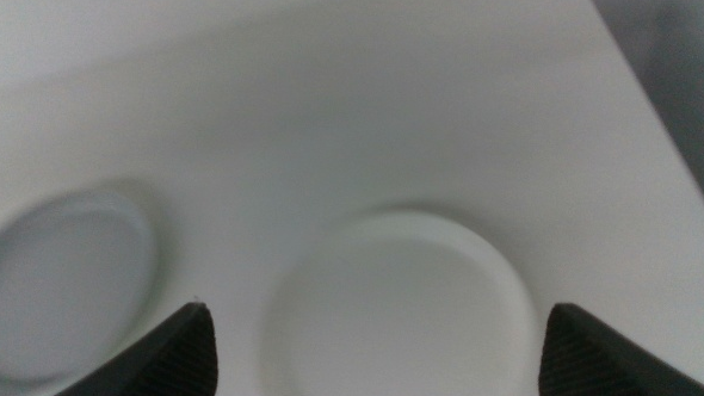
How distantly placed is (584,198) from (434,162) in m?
0.11

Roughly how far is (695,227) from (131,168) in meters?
0.47

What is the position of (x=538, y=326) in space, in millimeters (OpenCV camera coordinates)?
(119, 82, 347)

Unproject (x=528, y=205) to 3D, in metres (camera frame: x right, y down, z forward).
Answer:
(0.130, 0.006, 0.402)

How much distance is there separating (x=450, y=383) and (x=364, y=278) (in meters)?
0.10

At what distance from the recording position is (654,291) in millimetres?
348

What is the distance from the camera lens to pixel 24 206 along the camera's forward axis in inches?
20.38

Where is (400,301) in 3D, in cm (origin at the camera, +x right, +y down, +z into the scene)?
(3.4, 7.3, 37.9)

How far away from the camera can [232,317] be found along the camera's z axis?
1.319 ft

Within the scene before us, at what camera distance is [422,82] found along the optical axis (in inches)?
19.55

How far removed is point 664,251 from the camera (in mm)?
362

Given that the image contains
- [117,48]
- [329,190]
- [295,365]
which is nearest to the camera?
[295,365]

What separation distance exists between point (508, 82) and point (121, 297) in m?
0.37

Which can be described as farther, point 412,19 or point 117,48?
point 117,48

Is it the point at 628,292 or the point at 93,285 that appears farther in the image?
the point at 93,285

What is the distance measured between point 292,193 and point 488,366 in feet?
0.69

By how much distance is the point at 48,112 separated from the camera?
1.957 feet

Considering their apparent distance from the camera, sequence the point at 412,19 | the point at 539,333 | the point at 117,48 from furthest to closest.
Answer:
the point at 117,48 > the point at 412,19 > the point at 539,333

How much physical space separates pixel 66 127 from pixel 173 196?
0.19m

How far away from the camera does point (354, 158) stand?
0.47 meters

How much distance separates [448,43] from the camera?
51.8cm

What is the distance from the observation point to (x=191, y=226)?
462mm

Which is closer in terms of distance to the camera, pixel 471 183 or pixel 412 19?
pixel 471 183
